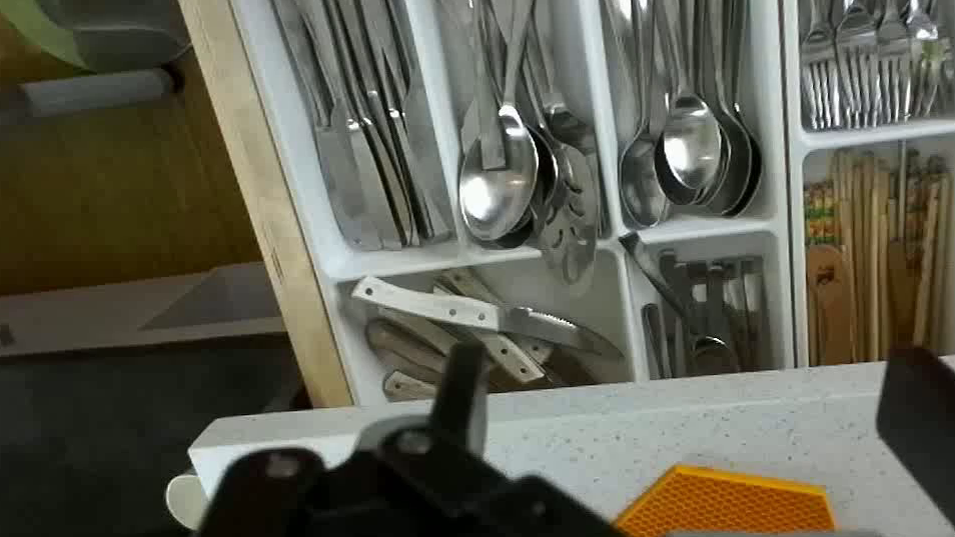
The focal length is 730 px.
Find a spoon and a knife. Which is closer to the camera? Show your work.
Spoon: pixel (691, 149), depth ~ 52.5 cm
Knife: pixel (450, 309), depth ~ 58.7 cm
Comparison: 52.5 < 58.7
Answer: spoon
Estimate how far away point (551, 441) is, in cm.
49.0
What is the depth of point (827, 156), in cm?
53.5
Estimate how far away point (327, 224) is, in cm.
58.8
